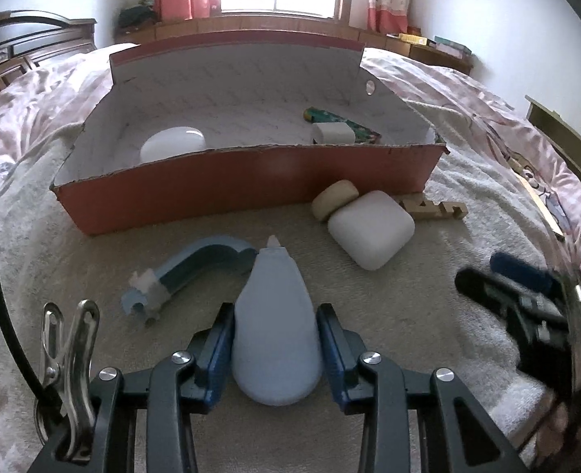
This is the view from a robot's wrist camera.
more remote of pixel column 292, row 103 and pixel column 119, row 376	pixel column 292, row 103
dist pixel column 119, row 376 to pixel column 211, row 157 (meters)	0.106
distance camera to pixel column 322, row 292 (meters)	0.134
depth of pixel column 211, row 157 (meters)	0.119
